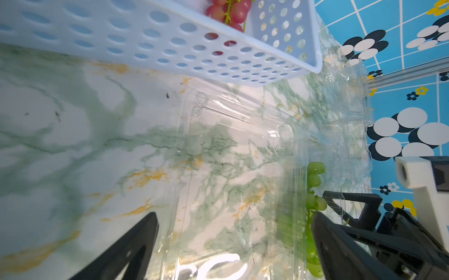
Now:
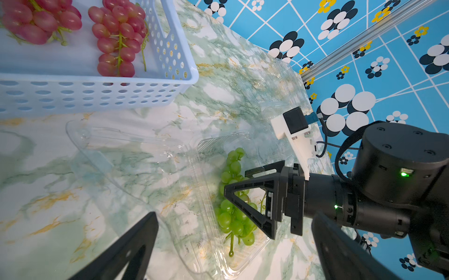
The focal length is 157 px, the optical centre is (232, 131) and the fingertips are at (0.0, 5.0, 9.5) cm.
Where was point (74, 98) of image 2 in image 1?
[196, 57]
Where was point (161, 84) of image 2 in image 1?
[288, 64]
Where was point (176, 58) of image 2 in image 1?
[293, 33]
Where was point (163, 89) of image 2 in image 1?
[279, 71]
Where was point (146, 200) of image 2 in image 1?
[226, 195]
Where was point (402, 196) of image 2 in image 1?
out of view
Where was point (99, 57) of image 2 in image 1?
[208, 8]
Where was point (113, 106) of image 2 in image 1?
[217, 75]
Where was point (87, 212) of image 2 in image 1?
[176, 199]
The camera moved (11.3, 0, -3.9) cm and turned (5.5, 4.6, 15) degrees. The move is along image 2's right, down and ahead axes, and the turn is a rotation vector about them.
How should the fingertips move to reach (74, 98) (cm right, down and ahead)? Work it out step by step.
In image 1: (196, 57)
Lens distortion: small
With the camera's turn undone = (196, 57) rotated by (-5.5, -4.6, -15) degrees = (168, 86)
Shift in x = 168 - 74 = 94 px
Pixels from centre = 168 - 232 = -64 px
Depth = (focal length * move right - pixels from centre * move ahead) / shift = (157 * 11.3 - (-64) * (-3.9)) / 94 = (1774.1 - 249.6) / 94 = 1524.5 / 94 = 16.2 cm
Right of the camera ~ -16.4 cm
Down from the camera ~ -3.2 cm
From the fingertips = (right, down, depth) - fingertips = (-16.4, -3.2, 16.2) - (0.0, 5.0, 9.5) = (-16.4, -8.2, 6.7) cm
Would the fingertips close on that exact spot? no
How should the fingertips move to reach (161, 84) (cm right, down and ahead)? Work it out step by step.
In image 1: (288, 64)
Lens distortion: small
With the camera's turn undone = (288, 64) rotated by (-5.5, -4.6, -15) degrees = (256, 72)
Shift in x = 256 - 161 = 95 px
Pixels from centre = 256 - 232 = 24 px
Depth = (focal length * move right - pixels from centre * move ahead) / shift = (157 * 11.3 - 24 * (-3.9)) / 95 = (1774.1 - (-93.6)) / 95 = 1867.7 / 95 = 19.7 cm
Right of the camera ~ -8.8 cm
Down from the camera ~ -5.6 cm
From the fingertips = (right, down, depth) - fingertips = (-8.8, -5.6, 19.7) - (0.0, 5.0, 9.5) = (-8.8, -10.6, 10.2) cm
Would the fingertips close on that exact spot? no
